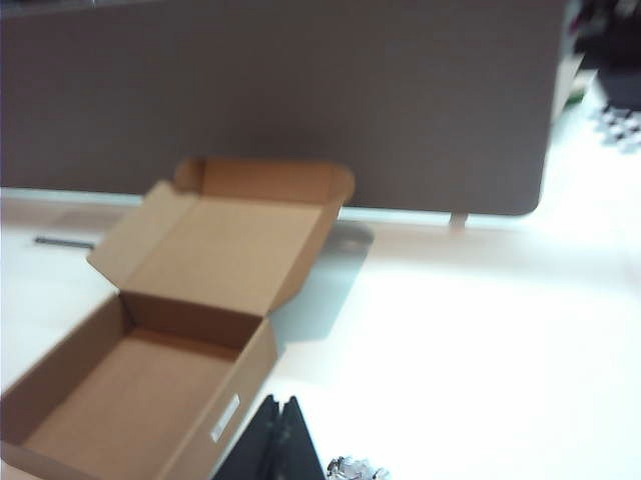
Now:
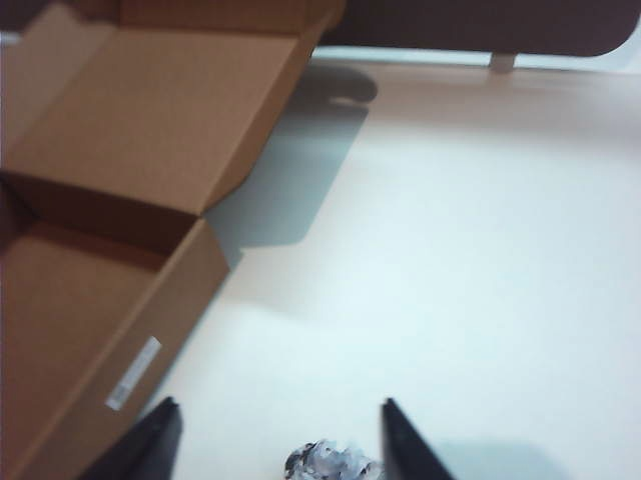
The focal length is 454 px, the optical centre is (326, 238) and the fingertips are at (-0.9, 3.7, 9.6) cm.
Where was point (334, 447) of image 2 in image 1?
[356, 458]
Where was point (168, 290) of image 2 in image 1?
[247, 363]
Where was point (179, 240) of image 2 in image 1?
[251, 333]
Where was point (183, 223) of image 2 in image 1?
[250, 325]
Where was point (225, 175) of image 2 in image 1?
[281, 291]
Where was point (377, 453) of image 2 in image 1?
[384, 466]
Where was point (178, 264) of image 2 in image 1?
[253, 346]
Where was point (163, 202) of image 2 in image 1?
[240, 309]
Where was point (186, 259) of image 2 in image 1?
[257, 343]
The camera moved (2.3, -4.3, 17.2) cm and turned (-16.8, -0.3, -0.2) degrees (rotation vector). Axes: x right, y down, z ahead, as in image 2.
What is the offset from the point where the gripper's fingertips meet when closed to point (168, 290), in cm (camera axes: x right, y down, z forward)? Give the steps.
In image 1: (247, 363)
Lens distortion: small
Corrected for the turn = (247, 363) rotated by (16.8, 0.3, 0.2) degrees = (252, 227)
Disparity in x = 252 − 168 = 84 px
Pixels from centre = 252 − 326 = -74 px
Depth = (focal length × move right − pixels from centre × move ahead) ÷ disparity = (454 × 2.3 − (-74) × 17.2) ÷ 84 = (1044.2 − (-1272.8)) ÷ 84 = 2317 ÷ 84 = 27.6 cm
Right of the camera = (x − centre x) × depth ÷ focal length = (168 − 326) × 27.6 ÷ 454 = -9.6 cm
Down from the camera = (y − centre y) × depth ÷ focal length = (290 − 238) × 27.6 ÷ 454 = 3.2 cm
From the fingertips = (right, down, depth) − fingertips = (-9.6, 3.2, 27.6) − (-0.9, 3.7, 9.6) = (-8.7, -0.5, 18.0) cm
Would closing now pinch that exact spot? no
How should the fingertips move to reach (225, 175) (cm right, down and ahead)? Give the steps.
In image 1: (281, 291)
Lens distortion: small
Corrected for the turn = (281, 291) rotated by (16.8, 0.3, 0.2) degrees = (283, 157)
Disparity in x = 283 − 225 = 58 px
Pixels from centre = 283 − 326 = -43 px
Depth = (focal length × move right − pixels from centre × move ahead) ÷ disparity = (454 × 2.3 − (-43) × 17.2) ÷ 58 = (1044.2 − (-739.6)) ÷ 58 = 1783.8 ÷ 58 = 30.8 cm
Right of the camera = (x − centre x) × depth ÷ focal length = (225 − 326) × 30.8 ÷ 454 = -6.9 cm
Down from the camera = (y − centre y) × depth ÷ focal length = (175 − 238) × 30.8 ÷ 454 = -4.3 cm
From the fingertips = (right, down, depth) − fingertips = (-6.9, -4.3, 30.8) − (-0.9, 3.7, 9.6) = (-6.0, -8.0, 21.2) cm
Would closing now pinch that exact spot? no
